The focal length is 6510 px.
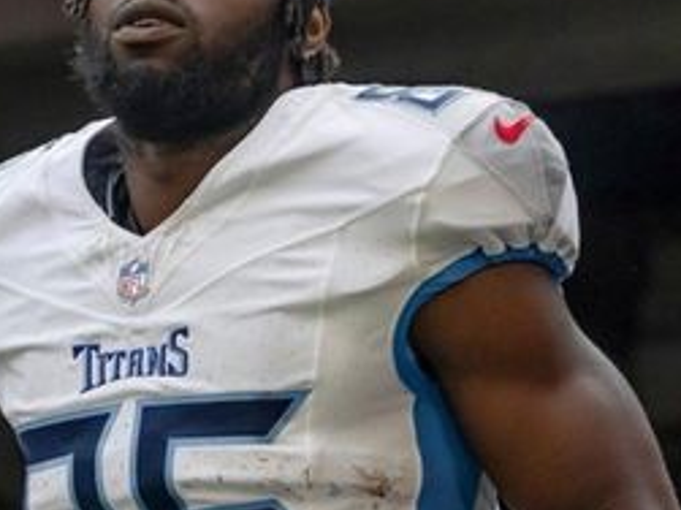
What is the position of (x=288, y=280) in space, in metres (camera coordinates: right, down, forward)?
(-0.04, 0.02, 5.04)

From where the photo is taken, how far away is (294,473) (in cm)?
495

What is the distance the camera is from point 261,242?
16.8 feet

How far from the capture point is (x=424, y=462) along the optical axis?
5047 mm

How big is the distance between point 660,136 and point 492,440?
36.4ft

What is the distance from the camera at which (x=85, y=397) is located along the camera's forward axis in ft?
16.9

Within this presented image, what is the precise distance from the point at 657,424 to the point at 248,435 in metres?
13.2

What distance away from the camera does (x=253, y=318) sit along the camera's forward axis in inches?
198

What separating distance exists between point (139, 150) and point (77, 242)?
0.33 ft

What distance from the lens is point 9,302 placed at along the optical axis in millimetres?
5398

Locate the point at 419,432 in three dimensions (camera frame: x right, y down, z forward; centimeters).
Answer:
(6, 14, 505)

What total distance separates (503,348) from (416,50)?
893 cm

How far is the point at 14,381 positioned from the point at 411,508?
0.47 meters

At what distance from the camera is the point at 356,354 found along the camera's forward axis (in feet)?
16.4

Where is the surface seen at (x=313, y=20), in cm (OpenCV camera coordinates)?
(-2, -20, 543)

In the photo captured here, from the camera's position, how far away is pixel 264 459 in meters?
4.97

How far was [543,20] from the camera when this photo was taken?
44.9ft
